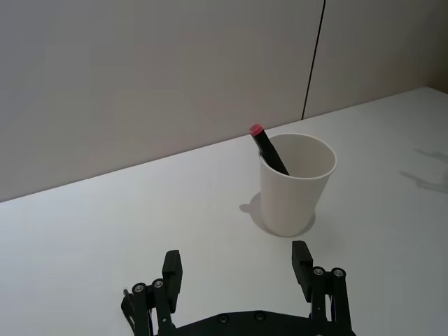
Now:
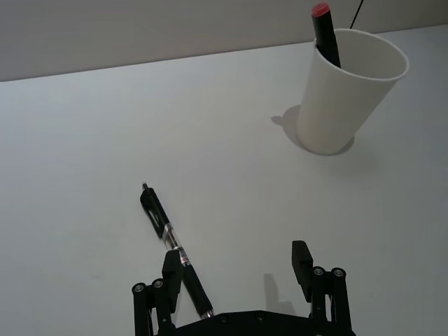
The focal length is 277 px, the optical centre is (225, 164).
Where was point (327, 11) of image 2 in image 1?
[261, 130]
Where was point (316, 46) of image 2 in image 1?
[260, 154]
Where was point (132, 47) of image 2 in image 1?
[112, 158]
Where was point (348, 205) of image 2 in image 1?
hidden
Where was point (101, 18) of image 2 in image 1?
[83, 141]
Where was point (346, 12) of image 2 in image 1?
[294, 102]
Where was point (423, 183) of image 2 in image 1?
[382, 251]
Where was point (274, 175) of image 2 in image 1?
[246, 264]
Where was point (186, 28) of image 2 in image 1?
[158, 136]
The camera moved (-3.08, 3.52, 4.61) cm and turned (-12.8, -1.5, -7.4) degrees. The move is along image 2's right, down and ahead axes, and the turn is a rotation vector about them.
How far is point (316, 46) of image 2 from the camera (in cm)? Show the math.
Match in image 1: (260, 154)
Lens distortion: small
With the camera's turn undone = (260, 154) rotated by (12.8, 1.5, 7.4) degrees = (274, 96)
Shift in y = 96 - 46 = 50 px
Pixels from centre = 96 - 164 = -68 px
Depth = (focal length · move down - pixels from centre · move ahead) / shift = (277 · 3.52 - (-68) · 4.61) / 50 = (975.04 - (-313.48)) / 50 = 1288.52 / 50 = 25.8 cm
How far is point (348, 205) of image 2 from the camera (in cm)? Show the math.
Match in image 1: hidden, so can't triangulate
Depth by eye ≈ 28.8 cm
